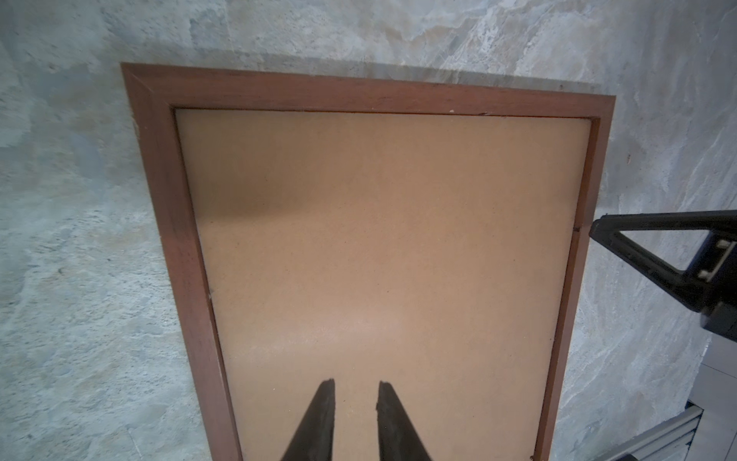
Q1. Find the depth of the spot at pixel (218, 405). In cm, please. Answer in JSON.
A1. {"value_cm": 16.2}

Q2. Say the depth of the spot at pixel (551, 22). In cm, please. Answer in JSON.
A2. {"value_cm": 19.2}

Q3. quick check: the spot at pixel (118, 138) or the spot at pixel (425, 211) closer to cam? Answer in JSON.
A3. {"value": "spot at pixel (118, 138)"}

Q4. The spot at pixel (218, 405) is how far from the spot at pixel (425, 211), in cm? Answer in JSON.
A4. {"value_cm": 17.9}

